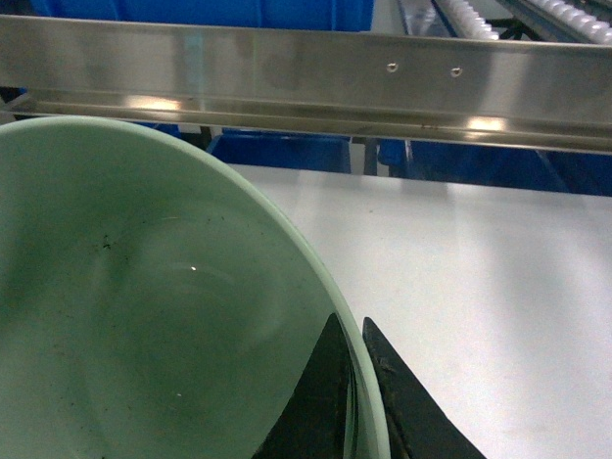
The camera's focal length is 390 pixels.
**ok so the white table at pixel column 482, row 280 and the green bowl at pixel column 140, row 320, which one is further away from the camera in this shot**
white table

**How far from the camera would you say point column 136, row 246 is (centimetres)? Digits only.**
11.4

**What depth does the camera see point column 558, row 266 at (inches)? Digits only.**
16.2

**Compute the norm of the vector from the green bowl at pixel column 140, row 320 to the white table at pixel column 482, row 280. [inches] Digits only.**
14.4

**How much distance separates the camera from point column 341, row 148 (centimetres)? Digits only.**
103.1

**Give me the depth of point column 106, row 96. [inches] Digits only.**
16.9

